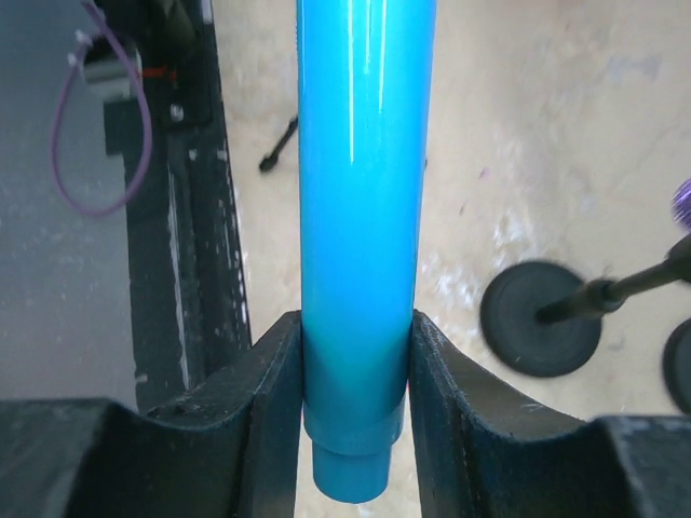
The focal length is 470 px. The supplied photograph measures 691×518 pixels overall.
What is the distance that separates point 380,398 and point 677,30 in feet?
1.899

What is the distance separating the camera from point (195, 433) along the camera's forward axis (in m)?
0.051

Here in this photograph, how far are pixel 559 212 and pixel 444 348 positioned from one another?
403mm

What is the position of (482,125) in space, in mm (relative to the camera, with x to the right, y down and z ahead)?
(142, -139, 484)

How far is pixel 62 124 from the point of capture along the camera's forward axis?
51.8cm

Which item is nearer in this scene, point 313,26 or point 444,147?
point 313,26

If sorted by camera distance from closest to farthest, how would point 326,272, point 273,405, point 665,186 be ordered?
1. point 273,405
2. point 326,272
3. point 665,186

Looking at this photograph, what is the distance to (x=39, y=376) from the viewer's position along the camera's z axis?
45.3 centimetres

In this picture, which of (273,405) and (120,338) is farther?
(120,338)

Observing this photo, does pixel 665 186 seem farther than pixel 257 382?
Yes

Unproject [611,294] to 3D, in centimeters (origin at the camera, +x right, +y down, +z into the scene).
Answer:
(16.4, 2.2, 28.1)

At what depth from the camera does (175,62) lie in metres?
0.512

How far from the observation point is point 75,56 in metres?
0.534

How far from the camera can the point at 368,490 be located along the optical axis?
14.1 centimetres

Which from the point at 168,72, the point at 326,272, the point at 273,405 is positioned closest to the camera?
the point at 273,405

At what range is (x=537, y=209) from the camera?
45.8 cm

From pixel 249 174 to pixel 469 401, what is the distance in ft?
1.472

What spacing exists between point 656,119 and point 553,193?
139 mm

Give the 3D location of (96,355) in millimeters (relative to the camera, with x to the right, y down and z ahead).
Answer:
(-238, 93, 453)

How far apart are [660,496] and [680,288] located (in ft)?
1.624

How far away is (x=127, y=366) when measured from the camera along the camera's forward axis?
448mm

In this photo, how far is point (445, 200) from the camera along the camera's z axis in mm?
468

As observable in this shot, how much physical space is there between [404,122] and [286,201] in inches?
15.17
